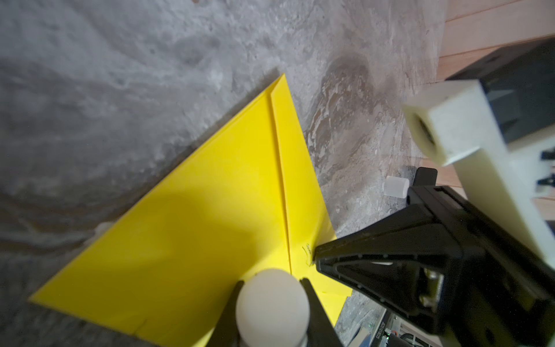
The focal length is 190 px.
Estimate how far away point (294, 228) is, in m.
0.124
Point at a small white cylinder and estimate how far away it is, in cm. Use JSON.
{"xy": [268, 307], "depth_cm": 6.0}
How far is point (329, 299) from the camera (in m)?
0.185
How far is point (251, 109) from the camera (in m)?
0.087
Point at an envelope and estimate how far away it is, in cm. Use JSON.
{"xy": [234, 217], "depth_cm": 8.8}
